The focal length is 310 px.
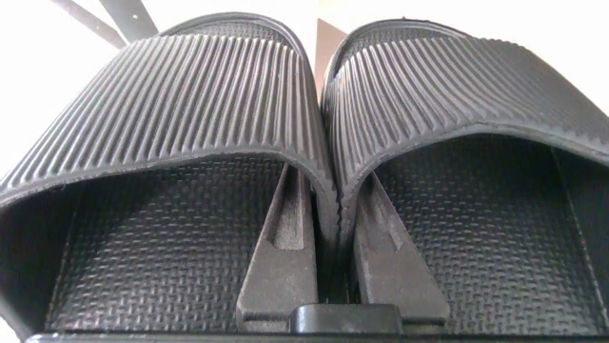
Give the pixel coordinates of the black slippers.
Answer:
[214,114]

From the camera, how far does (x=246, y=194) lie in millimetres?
110
